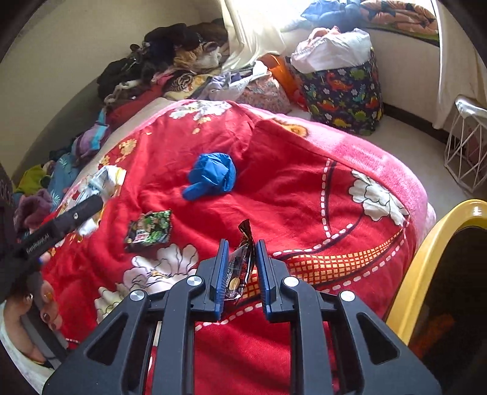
Operator: To get to the crumpled blue glove in this view, which way must the dinosaur-print hamper slide, left or right?
Robot: Left
Operator: The spot occupied by the dark candy wrapper at 242,261 is where the crumpled blue glove at 213,176 needs to end up; what move in the camera's left/right, up/down and forward/back directions gets it there? Roughly is fine.
Robot: 33 millimeters to the right / 67 millimeters down / 96 millimeters back
Operator: Where the green snack packet is the reference, is the dark candy wrapper right or left of it in the photo?
Robot: Right
